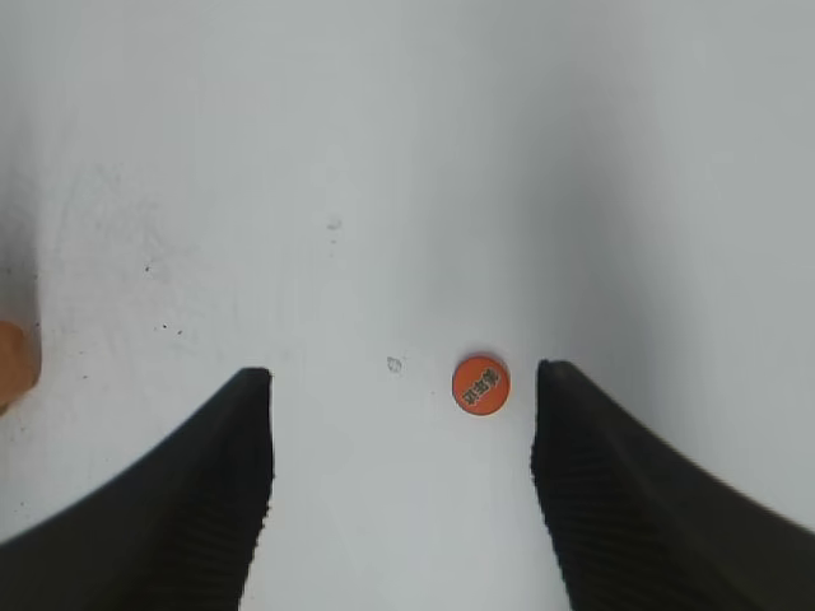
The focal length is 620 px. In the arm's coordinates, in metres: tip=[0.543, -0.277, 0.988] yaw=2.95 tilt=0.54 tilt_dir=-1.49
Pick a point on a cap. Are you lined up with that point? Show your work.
Cap: at (480, 386)
Spot straight below the gripper: (459, 366)
Error right in the picture ≈ 0.010 m
Error up in the picture ≈ -0.009 m
Picture right, in the arm's axes = (cos(yaw), sin(yaw)) = (cos(2.95), sin(2.95)) = (-0.982, 0.190)
Picture up, in the arm's axes = (-sin(yaw), cos(yaw)) = (-0.190, -0.982)
Move = error right * picture right + error up * picture up = 0.010 * (-0.982, 0.190) + (-0.009) * (-0.190, -0.982) = (-0.008, 0.011) m
Target = tip + move = (0.543, -0.277) + (-0.008, 0.011) = (0.535, -0.266) m
Length of the move = sqrt((-0.008)^2 + 0.011^2) = 0.014 m
Lined up (within 0.02 m)? 0.014 < 0.02, so yes
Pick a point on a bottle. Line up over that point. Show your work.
Bottle: at (12, 364)
Spot straight below the gripper: (459, 366)
Error right in the picture ≈ -0.246 m
Error up in the picture ≈ 0.002 m
Picture right, in the arm's axes = (cos(yaw), sin(yaw)) = (cos(2.95), sin(2.95)) = (-0.982, 0.190)
Picture up, in the arm's axes = (-sin(yaw), cos(yaw)) = (-0.190, -0.982)
Move = error right * picture right + error up * picture up = -0.246 * (-0.982, 0.190) + 0.002 * (-0.190, -0.982) = (0.241, -0.049) m
Target = tip + move = (0.543, -0.277) + (0.241, -0.049) = (0.784, -0.326) m
Length of the move = sqrt(0.241^2 + (-0.049)^2) = 0.246 m
Lined up already (within 0.02 m)? 0.246 >= 0.02, so no
